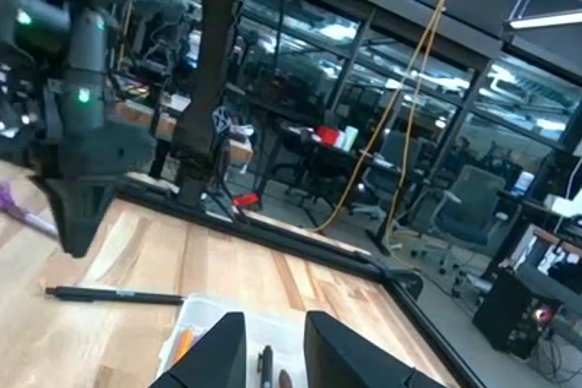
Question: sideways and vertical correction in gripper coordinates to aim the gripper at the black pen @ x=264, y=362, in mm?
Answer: It's 10 mm to the right and 194 mm down.

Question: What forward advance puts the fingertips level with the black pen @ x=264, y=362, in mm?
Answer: That'd be 285 mm.

